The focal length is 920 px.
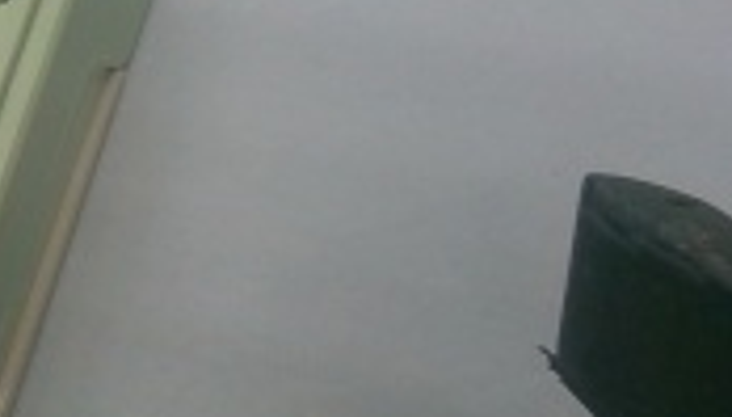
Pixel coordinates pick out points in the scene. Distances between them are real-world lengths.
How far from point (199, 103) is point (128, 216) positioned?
0.084 ft

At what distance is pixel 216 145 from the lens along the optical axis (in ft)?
0.52

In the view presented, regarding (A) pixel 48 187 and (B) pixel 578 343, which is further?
(A) pixel 48 187

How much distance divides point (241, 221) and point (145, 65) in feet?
0.12

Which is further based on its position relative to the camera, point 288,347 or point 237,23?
point 237,23

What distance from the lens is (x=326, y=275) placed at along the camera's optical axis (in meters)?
0.15

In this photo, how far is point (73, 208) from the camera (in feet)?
0.47

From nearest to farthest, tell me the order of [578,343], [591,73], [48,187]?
[578,343] → [48,187] → [591,73]

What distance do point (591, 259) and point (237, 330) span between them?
66 millimetres

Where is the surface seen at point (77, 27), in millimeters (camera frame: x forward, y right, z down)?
(141, -46, -29)

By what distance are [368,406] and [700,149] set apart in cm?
7.1

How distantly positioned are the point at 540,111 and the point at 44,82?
0.08 meters

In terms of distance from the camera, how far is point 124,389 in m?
0.14

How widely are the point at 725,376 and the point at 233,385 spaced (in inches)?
3.07

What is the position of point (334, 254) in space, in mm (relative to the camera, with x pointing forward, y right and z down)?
(149, -6, 8)

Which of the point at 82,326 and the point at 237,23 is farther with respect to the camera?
the point at 237,23

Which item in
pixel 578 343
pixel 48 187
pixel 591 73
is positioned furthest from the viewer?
pixel 591 73

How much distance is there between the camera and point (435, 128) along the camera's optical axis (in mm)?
163

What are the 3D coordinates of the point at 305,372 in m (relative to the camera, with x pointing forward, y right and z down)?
(0.139, -0.010, 0.025)

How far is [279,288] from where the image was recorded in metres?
0.15

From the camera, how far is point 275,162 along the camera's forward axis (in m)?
0.16

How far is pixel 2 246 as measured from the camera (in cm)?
12.3

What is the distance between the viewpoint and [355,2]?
17.6 cm
